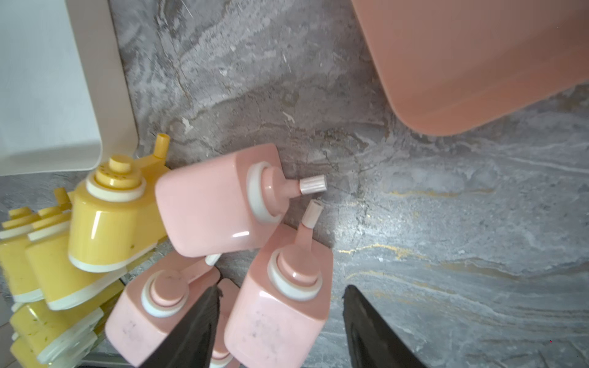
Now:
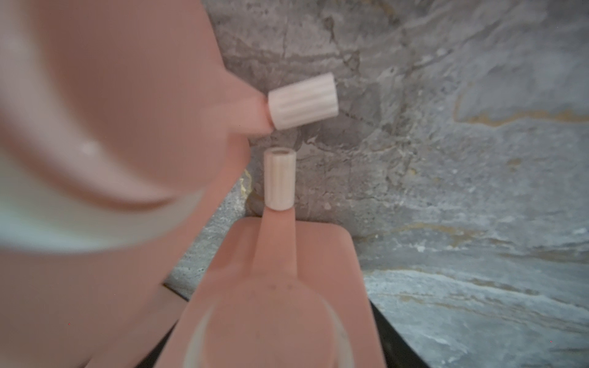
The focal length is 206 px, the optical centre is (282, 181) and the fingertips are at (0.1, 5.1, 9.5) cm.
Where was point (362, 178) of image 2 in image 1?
[344, 217]
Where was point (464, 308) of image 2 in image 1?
[415, 303]
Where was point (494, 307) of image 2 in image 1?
[432, 303]
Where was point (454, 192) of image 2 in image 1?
[391, 227]
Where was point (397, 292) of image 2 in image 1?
[373, 289]
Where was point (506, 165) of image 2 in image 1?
[413, 214]
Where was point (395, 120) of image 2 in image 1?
[356, 191]
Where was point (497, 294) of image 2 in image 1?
[431, 293]
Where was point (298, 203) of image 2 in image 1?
[313, 229]
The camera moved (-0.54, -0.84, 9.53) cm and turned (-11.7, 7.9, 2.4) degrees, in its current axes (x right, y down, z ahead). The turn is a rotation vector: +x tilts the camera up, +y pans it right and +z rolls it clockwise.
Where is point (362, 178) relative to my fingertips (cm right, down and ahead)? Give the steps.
Same point in image 1: (344, 217)
Lens distortion: small
Without the rotation = (344, 217) rotated by (11.7, -7.9, -2.4) degrees = (314, 172)
Parallax in x = 314 - 362 = -48 px
Pixels from centre = 314 - 282 = 32 px
Depth = (focal length * move right - pixels from centre * move ahead) / parallax = (206 * (-0.54) - 32 * 9.53) / (-48) = (-111.24 - 304.96) / (-48) = -416.2 / (-48) = 8.7 cm
Right of the camera = (x - centre x) * depth / focal length = (362 - 282) * 8.7 / 206 = 3.4 cm
Down from the camera = (y - centre y) * depth / focal length = (178 - 181) * 8.7 / 206 = -0.1 cm
From the fingertips = (right, down, depth) - fingertips = (3.4, -0.1, 8.7) - (0.1, 5.1, 9.5) = (3.3, -5.2, -0.8) cm
Would closing now pinch that exact spot? no
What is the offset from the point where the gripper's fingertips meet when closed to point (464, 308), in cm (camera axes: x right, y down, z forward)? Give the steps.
Same point in image 1: (415, 303)
Lens distortion: small
Without the rotation = (415, 303) rotated by (11.7, -7.9, -2.4) degrees = (372, 241)
Parallax in x = 372 - 464 = -92 px
Pixels from centre = 372 - 282 = 90 px
Depth = (focal length * move right - pixels from centre * move ahead) / parallax = (206 * (-0.54) - 90 * 9.53) / (-92) = (-111.24 - 857.7) / (-92) = -968.94 / (-92) = 10.5 cm
Right of the camera ~ 9.3 cm
Down from the camera ~ 6.1 cm
From the fingertips = (right, down, depth) - fingertips = (9.3, 6.1, 10.5) - (0.1, 5.1, 9.5) = (9.2, 1.0, 1.0) cm
Would closing now pinch that exact spot? no
